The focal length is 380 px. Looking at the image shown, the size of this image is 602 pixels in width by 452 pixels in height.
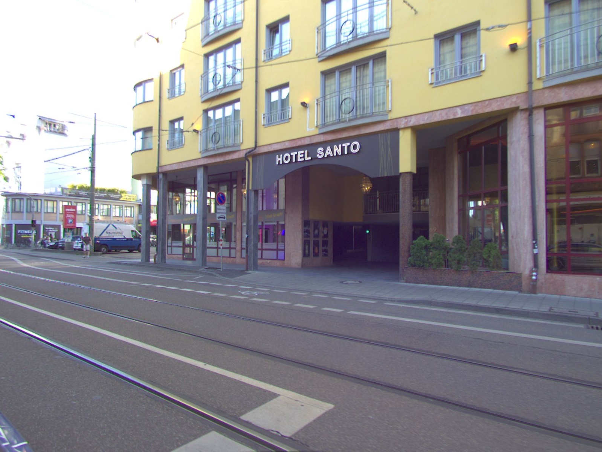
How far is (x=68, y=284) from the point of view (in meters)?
12.8

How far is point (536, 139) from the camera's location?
33.5 feet

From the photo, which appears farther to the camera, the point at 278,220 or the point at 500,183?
the point at 278,220

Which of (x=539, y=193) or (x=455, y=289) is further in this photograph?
(x=455, y=289)

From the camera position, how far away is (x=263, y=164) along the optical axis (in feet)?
52.5

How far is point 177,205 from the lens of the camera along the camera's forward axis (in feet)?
73.6

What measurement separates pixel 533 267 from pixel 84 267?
70.1 feet

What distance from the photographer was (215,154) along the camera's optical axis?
17452 mm

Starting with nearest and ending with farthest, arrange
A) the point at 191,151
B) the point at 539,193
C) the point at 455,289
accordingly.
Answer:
the point at 539,193
the point at 455,289
the point at 191,151

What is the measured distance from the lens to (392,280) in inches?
544

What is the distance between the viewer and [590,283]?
31.1 feet

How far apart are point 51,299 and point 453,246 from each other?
1129 cm

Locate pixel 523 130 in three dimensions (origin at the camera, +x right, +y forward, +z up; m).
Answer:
(6.01, 10.41, 2.53)

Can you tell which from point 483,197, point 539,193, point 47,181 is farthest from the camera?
point 47,181

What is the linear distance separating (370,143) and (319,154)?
2.04m

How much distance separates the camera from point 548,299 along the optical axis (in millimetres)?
9409

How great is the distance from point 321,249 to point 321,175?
3759mm

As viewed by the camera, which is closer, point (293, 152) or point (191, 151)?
point (293, 152)

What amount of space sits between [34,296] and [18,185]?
59905 millimetres

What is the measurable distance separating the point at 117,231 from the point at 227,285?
22.6 m

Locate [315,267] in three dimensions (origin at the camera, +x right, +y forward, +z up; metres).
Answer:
(0.69, 18.98, -2.01)

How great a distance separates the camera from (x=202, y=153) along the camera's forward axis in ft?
60.2

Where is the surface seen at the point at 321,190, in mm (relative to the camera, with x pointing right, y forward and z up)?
(1073, 19734, 1791)
